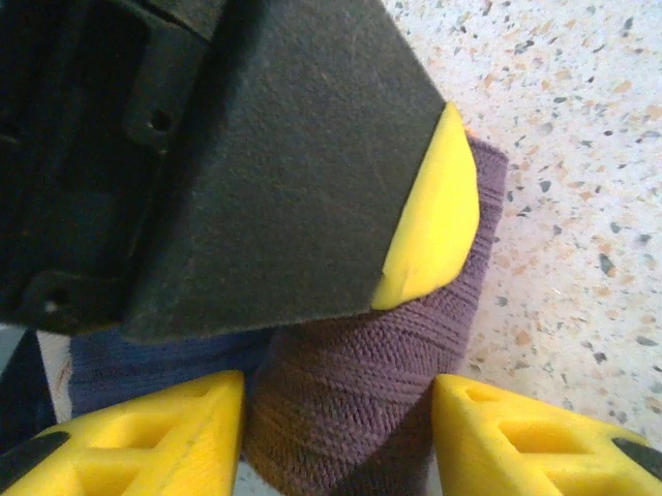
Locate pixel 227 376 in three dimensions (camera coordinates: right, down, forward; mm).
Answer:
(-22, 28, 86)

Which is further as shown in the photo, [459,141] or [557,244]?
[557,244]

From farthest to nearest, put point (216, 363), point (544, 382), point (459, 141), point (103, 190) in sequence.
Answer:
point (216, 363) > point (544, 382) > point (459, 141) > point (103, 190)

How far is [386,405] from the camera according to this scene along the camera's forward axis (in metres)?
0.080

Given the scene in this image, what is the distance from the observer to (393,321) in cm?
8.1

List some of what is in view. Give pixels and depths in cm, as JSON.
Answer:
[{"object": "socks", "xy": [414, 310], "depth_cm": 8.2}]

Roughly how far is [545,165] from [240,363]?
0.341 feet

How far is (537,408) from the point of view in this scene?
71 mm

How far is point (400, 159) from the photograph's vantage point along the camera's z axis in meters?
0.063

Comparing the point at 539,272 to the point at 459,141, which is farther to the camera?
the point at 539,272

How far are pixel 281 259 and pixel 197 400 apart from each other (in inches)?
1.52

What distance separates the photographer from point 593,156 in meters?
0.103

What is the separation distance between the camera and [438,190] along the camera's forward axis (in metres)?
0.068

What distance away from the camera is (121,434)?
0.069 metres

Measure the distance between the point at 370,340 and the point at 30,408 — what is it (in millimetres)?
75

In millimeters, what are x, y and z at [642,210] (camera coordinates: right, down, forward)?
(77, -9, 98)

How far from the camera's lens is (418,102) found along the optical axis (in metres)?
0.062

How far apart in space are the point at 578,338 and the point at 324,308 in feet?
0.247
